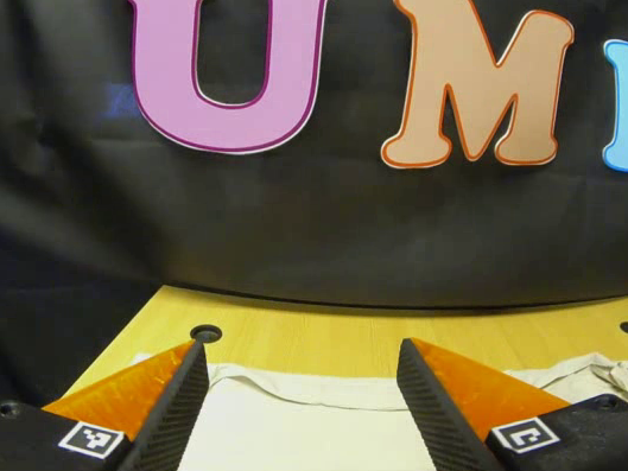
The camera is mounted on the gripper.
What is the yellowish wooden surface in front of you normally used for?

It's normally used as a tabletop for putting things on or working at.

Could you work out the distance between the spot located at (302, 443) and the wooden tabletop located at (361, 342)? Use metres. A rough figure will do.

0.25 meters

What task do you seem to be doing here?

Possibly handling or folding pale cloth

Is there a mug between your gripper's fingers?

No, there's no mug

